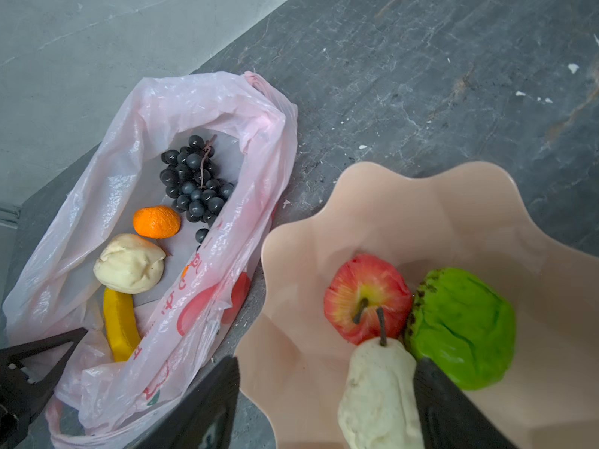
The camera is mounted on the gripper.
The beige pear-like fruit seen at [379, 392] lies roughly 8.1 cm from the fingertips.
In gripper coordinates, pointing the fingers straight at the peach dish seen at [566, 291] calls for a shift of 15.6 cm to the right and 2.0 cm down.
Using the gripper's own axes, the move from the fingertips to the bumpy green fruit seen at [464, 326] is 8.6 cm to the right, 3.4 cm down and 4.9 cm forward.
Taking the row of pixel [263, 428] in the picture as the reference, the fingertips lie above it.
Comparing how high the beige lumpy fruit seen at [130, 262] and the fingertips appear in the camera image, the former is higher.
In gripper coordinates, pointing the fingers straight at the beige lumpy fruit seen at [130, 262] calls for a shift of 23.4 cm to the left and 8.6 cm down.
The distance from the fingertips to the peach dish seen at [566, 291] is 16.9 cm.
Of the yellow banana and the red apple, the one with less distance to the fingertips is the red apple.
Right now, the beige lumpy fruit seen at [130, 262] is 31.5 cm from the gripper tips.
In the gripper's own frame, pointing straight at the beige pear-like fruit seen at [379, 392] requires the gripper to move down.
